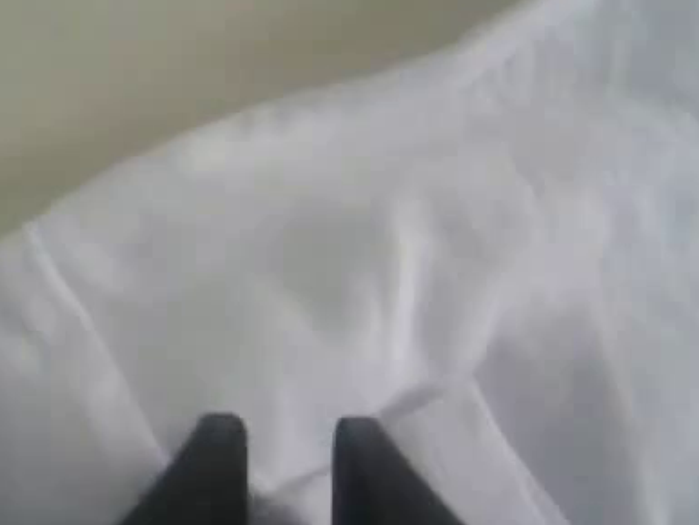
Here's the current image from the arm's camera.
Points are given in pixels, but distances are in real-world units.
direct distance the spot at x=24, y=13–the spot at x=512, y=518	0.116 m.
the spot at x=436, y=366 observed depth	0.147 m.
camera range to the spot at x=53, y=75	0.149 m.
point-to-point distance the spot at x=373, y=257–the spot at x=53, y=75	0.061 m.
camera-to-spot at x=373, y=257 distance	0.149 m.
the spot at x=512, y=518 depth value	0.143 m.
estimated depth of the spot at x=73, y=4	0.153 m.
